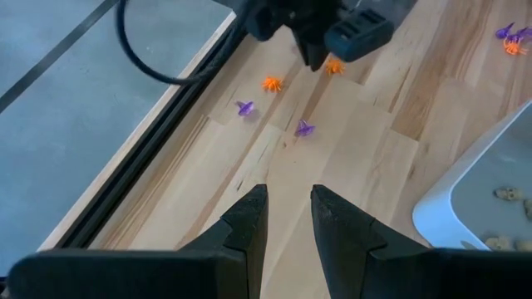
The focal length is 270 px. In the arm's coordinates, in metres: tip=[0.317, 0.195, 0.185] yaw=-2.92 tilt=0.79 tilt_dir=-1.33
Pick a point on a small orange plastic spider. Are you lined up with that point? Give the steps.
Small orange plastic spider: at (272, 84)
Going straight down, the gripper lands at: (283, 246)
Error right in the image ≈ -0.009 m
Error up in the image ≈ 0.203 m
Image right, in the arm's axes = (cos(yaw), sin(yaw)) = (cos(-2.92), sin(-2.92)) = (-0.976, -0.220)
Image up, in the arm's axes = (-sin(yaw), cos(yaw)) = (0.220, -0.976)
Move = error right × image right + error up × image up = -0.009 × (-0.976, -0.220) + 0.203 × (0.220, -0.976) = (0.053, -0.196) m
Target = tip + move = (0.317, 0.195) + (0.053, -0.196) = (0.370, -0.001) m
Length of the move = √(0.053² + (-0.196)²) = 0.203 m
Lined up (within 0.02 m)? 0.203 ≥ 0.02, so no
